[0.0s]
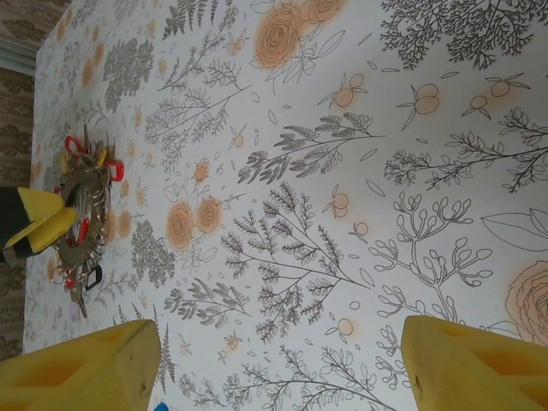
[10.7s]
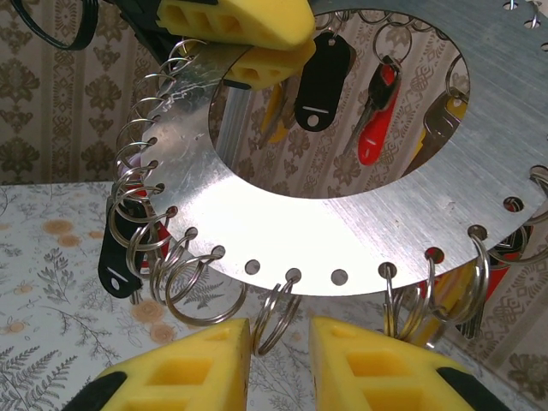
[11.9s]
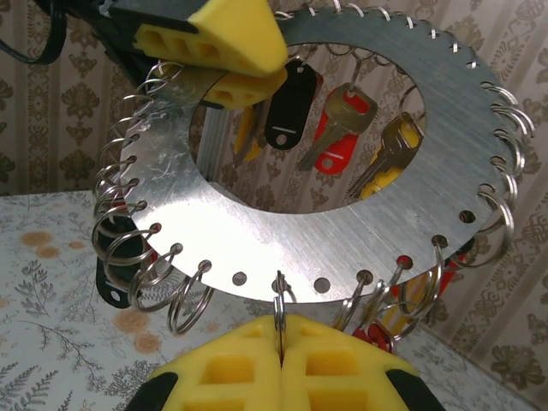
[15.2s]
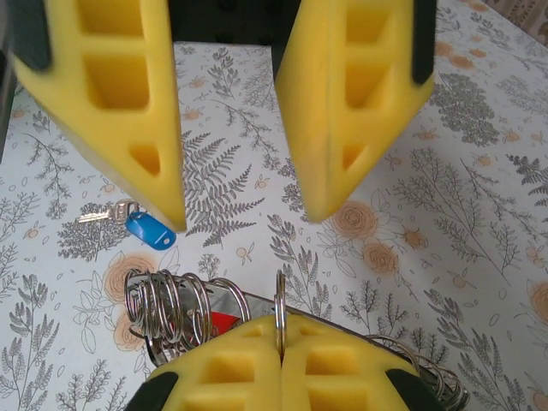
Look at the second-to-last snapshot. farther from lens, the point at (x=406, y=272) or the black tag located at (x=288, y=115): black tag located at (x=288, y=115)
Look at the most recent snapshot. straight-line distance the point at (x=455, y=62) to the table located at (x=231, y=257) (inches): 16
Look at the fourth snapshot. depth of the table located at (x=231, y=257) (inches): 11
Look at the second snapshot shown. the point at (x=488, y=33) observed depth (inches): 4
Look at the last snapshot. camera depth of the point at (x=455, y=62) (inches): 18
